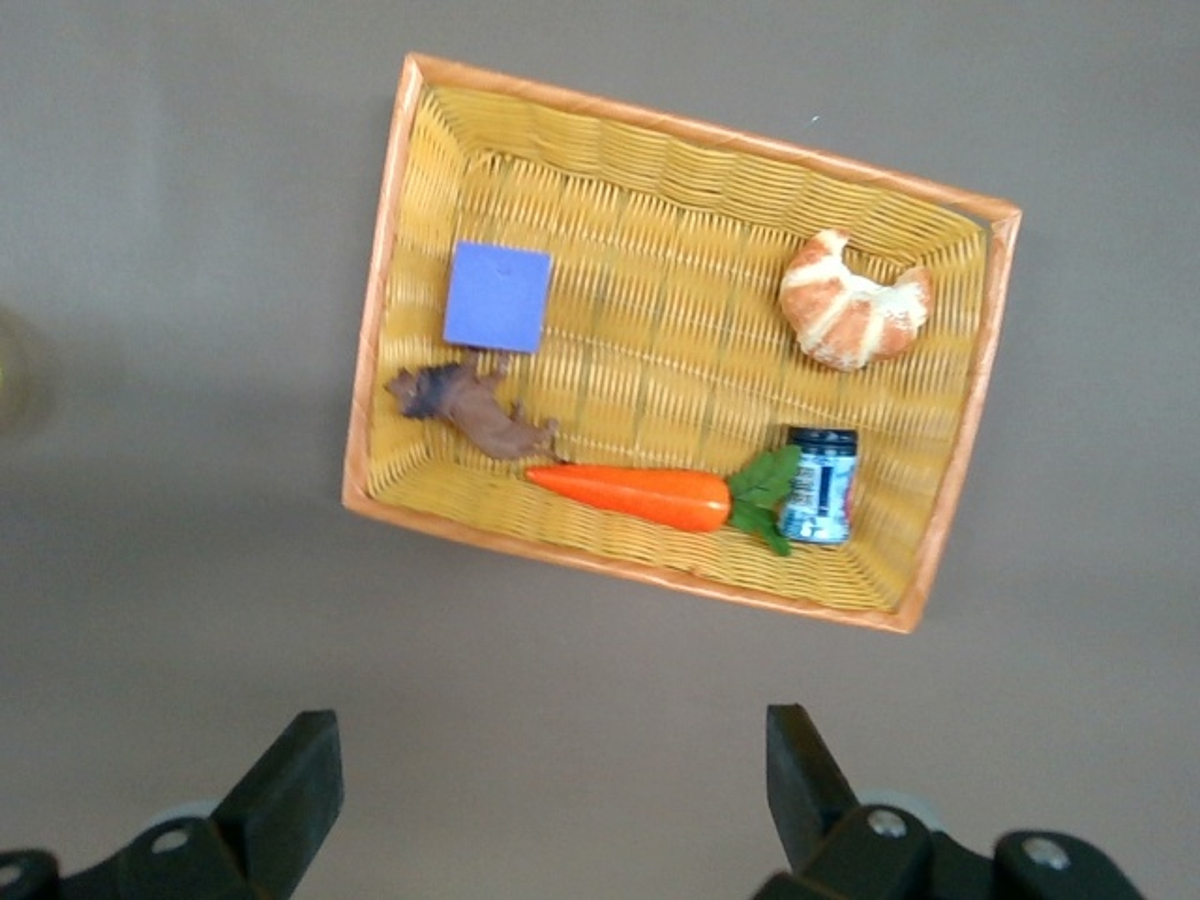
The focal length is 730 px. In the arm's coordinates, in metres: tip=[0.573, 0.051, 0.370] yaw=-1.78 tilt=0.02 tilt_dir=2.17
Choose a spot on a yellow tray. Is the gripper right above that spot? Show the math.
Yellow tray: at (672, 220)
Going straight down, the gripper lands at: (589, 474)
Offset right in the image ≈ 0.059 m
Offset up in the image ≈ 0.175 m
Image right, in the arm's axes = (cos(yaw), sin(yaw)) = (cos(-1.78), sin(-1.78)) = (-0.208, -0.978)
Image up, in the arm's axes = (-sin(yaw), cos(yaw)) = (0.978, -0.208)
Move = offset right × image right + offset up × image up = 0.059 × (-0.208, -0.978) + 0.175 × (0.978, -0.208) = (0.159, -0.094) m
Goal = tip + move = (0.573, 0.051) + (0.159, -0.094) = (0.732, -0.043) m
Distance to move = √(0.159² + (-0.094)²) = 0.185 m
Lined up (within 0.02 m)? 0.185 ≥ 0.02, so no
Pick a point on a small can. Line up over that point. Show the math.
Small can: at (814, 516)
Going straight down, the gripper lands at: (589, 474)
Offset right in the image ≈ 0.152 m
Offset up in the image ≈ -0.027 m
Image right, in the arm's axes = (cos(yaw), sin(yaw)) = (cos(-1.78), sin(-1.78)) = (-0.208, -0.978)
Image up, in the arm's axes = (-sin(yaw), cos(yaw)) = (0.978, -0.208)
Move = offset right × image right + offset up × image up = 0.152 × (-0.208, -0.978) + (-0.027) × (0.978, -0.208) = (-0.058, -0.143) m
Goal = tip + move = (0.573, 0.051) + (-0.058, -0.143) = (0.515, -0.092) m
Distance to move = √((-0.058)² + (-0.143)²) = 0.154 m
Lined up already (within 0.02 m)? 0.154 ≥ 0.02, so no
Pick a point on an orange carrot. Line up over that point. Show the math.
Orange carrot: at (681, 497)
Going straight down, the gripper lands at: (589, 474)
Offset right in the image ≈ 0.063 m
Offset up in the image ≈ -0.015 m
Image right, in the arm's axes = (cos(yaw), sin(yaw)) = (cos(-1.78), sin(-1.78)) = (-0.208, -0.978)
Image up, in the arm's axes = (-sin(yaw), cos(yaw)) = (0.978, -0.208)
Move = offset right × image right + offset up × image up = 0.063 × (-0.208, -0.978) + (-0.015) × (0.978, -0.208) = (-0.028, -0.058) m
Goal = tip + move = (0.573, 0.051) + (-0.028, -0.058) = (0.545, -0.007) m
Distance to move = √((-0.028)² + (-0.058)²) = 0.064 m
Lined up already (within 0.02 m)? 0.064 ≥ 0.02, so no
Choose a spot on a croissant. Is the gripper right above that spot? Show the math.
Croissant: at (852, 319)
Going straight down, the gripper lands at: (589, 474)
Offset right in the image ≈ 0.171 m
Offset up in the image ≈ 0.103 m
Image right, in the arm's axes = (cos(yaw), sin(yaw)) = (cos(-1.78), sin(-1.78)) = (-0.208, -0.978)
Image up, in the arm's axes = (-sin(yaw), cos(yaw)) = (0.978, -0.208)
Move = offset right × image right + offset up × image up = 0.171 × (-0.208, -0.978) + 0.103 × (0.978, -0.208) = (0.065, -0.189) m
Goal = tip + move = (0.573, 0.051) + (0.065, -0.189) = (0.638, -0.138) m
Distance to move = √(0.065² + (-0.189)²) = 0.200 m
Lined up (within 0.02 m)? 0.200 ≥ 0.02, so no
